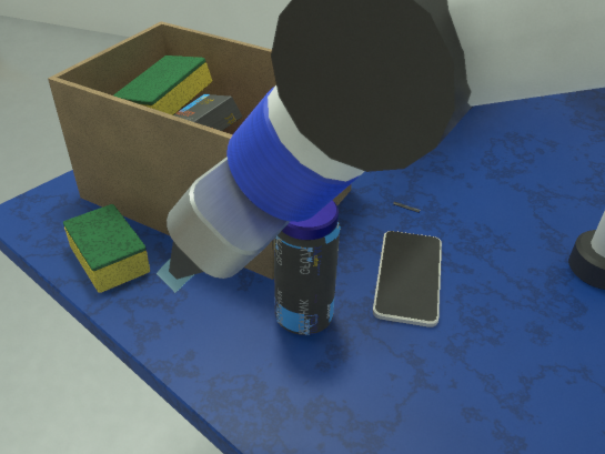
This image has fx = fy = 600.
By my estimate, point (x=281, y=54) is 0.28 m from the camera.
Seen from the camera, point (x=225, y=202) lies at a depth of 0.34 m.
The camera depth at point (x=190, y=73) is 0.75 m.
From the sponge located at (x=168, y=83) to the phone located at (x=409, y=279) it is 0.37 m.
Point (x=386, y=278) appears at a camera distance of 0.68 m.
The distance between the camera and the sponge located at (x=168, y=83) comes out to 0.73 m.
Of the phone located at (x=409, y=279) and the jar located at (x=306, y=272), the camera is closer to the jar.
For point (x=174, y=54) versus point (x=225, y=113), closer to the camera is point (x=225, y=113).
